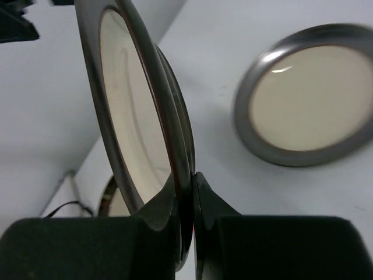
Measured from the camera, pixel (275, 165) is 13.3 in away.
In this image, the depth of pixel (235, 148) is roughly 15.4 in.
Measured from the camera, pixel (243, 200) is 13.7 in away.
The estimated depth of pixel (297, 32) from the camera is 14.2 in.
